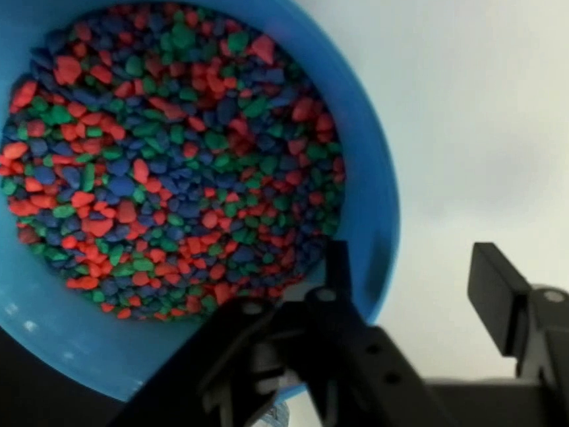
Prompt: 0.087 m — is point column 153, row 50 closer than that to the camera?
Response: no

Prompt: 0.6 m — is point column 66, row 245 closer than that to the camera?
Response: yes

Prompt: 0.52 m — is point column 178, row 231 closer than that to the camera?
Response: yes

Prompt: 0.6 m — is point column 139, row 309 closer than that to the camera?
Response: yes

Prompt: 0.31 m — is point column 255, row 20 closer than that to the camera?
Response: yes

Prompt: 0.4 m — is point column 102, row 177 closer than that to the camera?
Response: yes

Prompt: From the camera, how far is point column 197, row 200? Report lengths in m. Roughly is fine.
Response: 0.21 m

Prompt: what's the real distance point column 153, row 50 to point column 255, row 20
Report lengths in m. Roughly is fine.
Response: 0.05 m

